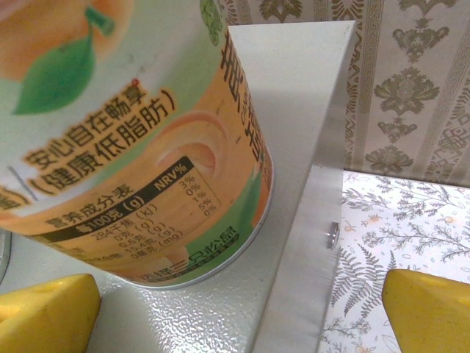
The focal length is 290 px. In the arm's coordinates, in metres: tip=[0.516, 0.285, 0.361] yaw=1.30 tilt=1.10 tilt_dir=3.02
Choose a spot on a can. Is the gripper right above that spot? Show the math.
Can: at (136, 165)
Spot straight below the gripper: (240, 285)
Gap right in the picture: about -0.002 m
Gap up in the picture: about 0.004 m
Picture right, in the arm's axes = (cos(yaw), sin(yaw)) = (cos(1.30), sin(1.30)) = (0.267, 0.964)
Picture up, in the arm's axes = (-sin(yaw), cos(yaw)) = (-0.964, 0.267)
Move = gap right * picture right + gap up * picture up = -0.002 * (0.267, 0.964) + 0.004 * (-0.964, 0.267) = (-0.004, -0.001) m
Goal = tip + move = (0.516, 0.285) + (-0.004, -0.001) = (0.512, 0.284) m
Length of the move = sqrt((-0.004)^2 + (-0.001)^2) = 0.004 m
Lined up (within 0.02 m)? 0.004 < 0.02, so yes
